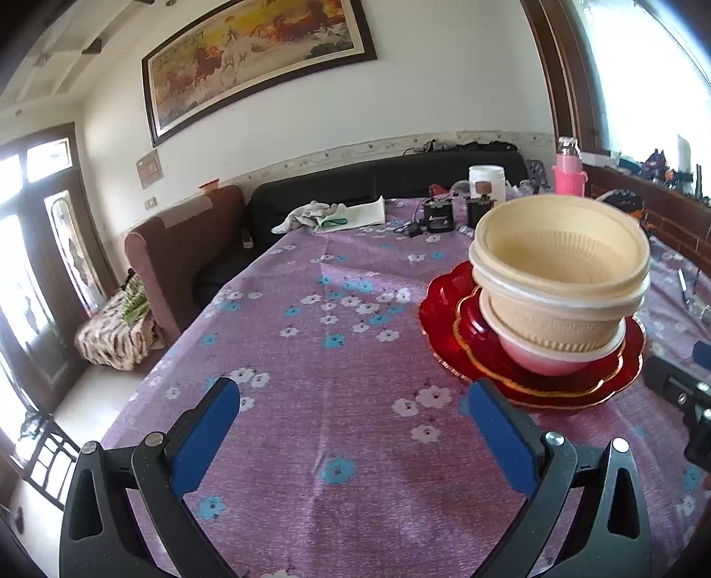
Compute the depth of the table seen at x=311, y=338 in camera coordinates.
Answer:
29.3 cm.
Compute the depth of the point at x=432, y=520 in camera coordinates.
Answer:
11.1 cm.
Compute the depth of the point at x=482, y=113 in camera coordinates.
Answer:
136.6 cm.
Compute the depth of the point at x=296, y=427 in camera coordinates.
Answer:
19.1 cm.
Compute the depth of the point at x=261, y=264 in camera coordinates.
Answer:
50.3 cm.
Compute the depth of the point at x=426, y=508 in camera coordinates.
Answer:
11.9 cm.
